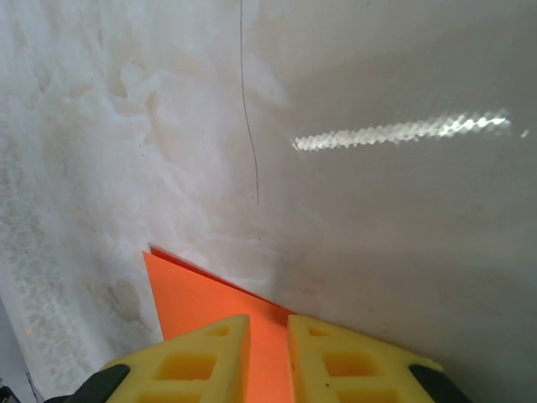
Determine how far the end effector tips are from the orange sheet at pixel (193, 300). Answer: 4.5 centimeters
